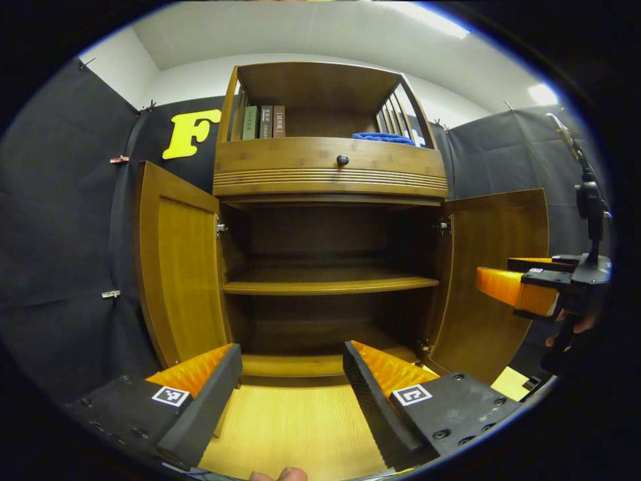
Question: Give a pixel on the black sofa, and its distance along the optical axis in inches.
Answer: not found

